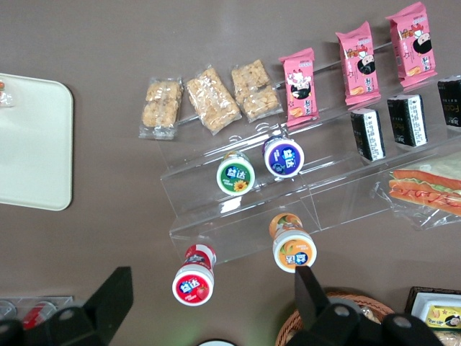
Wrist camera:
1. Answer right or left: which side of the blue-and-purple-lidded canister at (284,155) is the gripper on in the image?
left
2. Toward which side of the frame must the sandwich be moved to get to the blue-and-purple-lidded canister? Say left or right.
left
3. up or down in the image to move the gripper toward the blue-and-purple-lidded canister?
up
